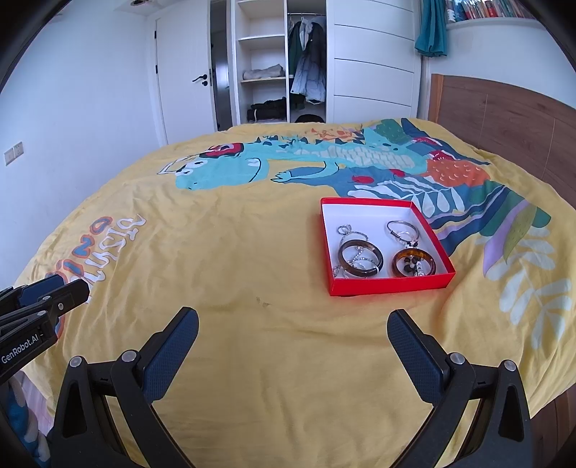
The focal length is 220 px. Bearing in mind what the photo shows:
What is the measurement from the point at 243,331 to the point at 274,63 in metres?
2.158

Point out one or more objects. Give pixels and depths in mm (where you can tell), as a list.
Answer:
- brown bangle [360,258]
- amber bangle [413,265]
- bedspread [230,252]: 382 mm
- red box [382,245]: 378 mm

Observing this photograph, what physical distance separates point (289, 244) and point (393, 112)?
5.265ft

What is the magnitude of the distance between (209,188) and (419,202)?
1.802 feet

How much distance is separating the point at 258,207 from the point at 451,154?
0.752 m

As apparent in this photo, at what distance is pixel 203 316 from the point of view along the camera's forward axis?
0.900 feet

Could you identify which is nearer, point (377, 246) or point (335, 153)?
point (377, 246)

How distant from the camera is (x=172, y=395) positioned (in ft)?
0.603

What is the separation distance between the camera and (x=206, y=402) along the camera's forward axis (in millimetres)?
185

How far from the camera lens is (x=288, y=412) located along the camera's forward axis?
182mm

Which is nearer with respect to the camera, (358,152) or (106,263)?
(106,263)

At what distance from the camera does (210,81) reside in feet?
4.663

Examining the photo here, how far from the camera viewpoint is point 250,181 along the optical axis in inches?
23.21

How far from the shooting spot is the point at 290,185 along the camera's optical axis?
55.1cm

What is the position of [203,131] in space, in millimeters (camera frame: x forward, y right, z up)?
(1769, -843, 1067)

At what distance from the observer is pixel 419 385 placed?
0.063 metres

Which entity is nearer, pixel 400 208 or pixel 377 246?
pixel 377 246

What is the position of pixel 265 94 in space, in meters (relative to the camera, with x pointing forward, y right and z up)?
(1.635, -0.241, 1.338)
